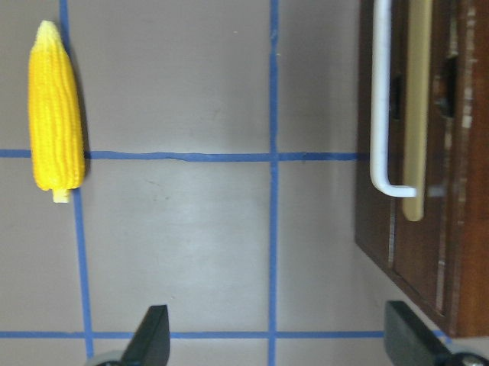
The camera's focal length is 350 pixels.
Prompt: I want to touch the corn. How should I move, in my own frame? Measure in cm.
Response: 20.7 cm left, 9.6 cm up, 20.7 cm forward

